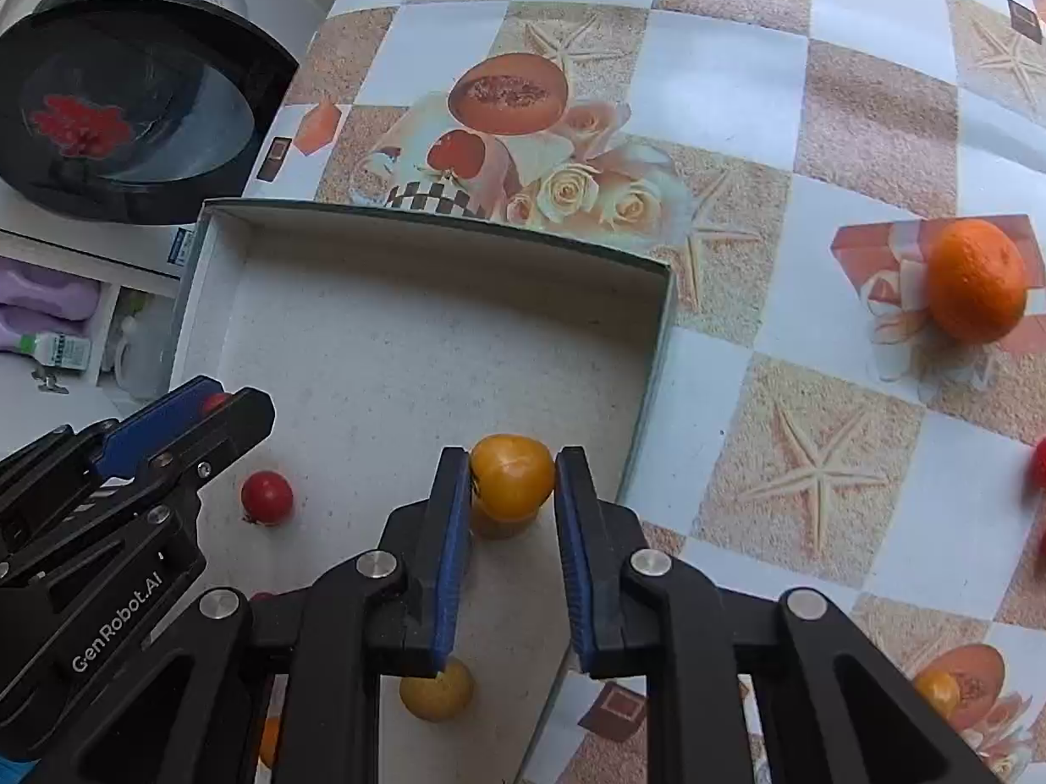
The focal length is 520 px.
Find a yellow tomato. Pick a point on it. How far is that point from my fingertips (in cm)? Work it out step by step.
Where the fingertips would meet: pixel (513, 478), depth ≈ 12.9 cm
Yellow tomato: pixel (510, 468), depth ≈ 11.4 cm
Forward = object depth − fingertip depth = 11.4 − 12.9 = -1.5 cm
Right of the fingertips ≈ -0.1 cm
Down from the fingertips ≈ -0.6 cm
Straight-line distance = √(forward² + right² + down²) = √((-1.5)² + (-0.1)² + (-0.6)²) = 1.6 cm
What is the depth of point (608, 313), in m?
0.171
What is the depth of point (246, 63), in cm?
41.9
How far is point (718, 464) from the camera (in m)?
0.153
